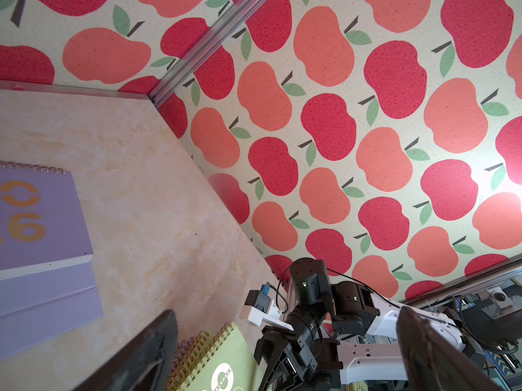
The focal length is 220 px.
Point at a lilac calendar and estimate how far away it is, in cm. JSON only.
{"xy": [28, 229], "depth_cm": 27.8}
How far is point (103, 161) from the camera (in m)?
0.416
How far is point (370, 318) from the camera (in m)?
0.383
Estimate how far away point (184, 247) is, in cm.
47.6
